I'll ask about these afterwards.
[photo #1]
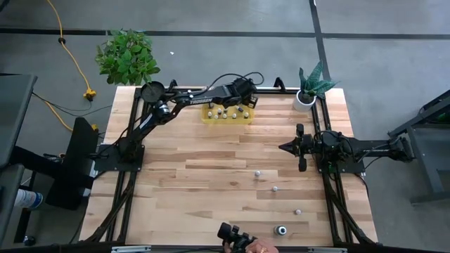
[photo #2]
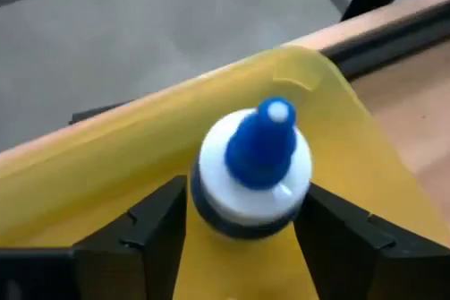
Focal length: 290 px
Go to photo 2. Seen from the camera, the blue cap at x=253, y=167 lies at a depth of seven centimetres.
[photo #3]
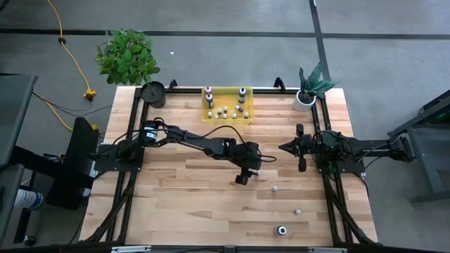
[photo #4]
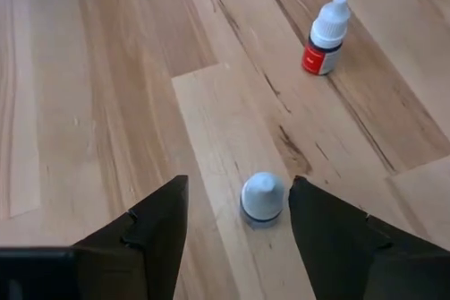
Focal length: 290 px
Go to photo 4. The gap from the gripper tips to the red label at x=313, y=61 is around ten centimetres.
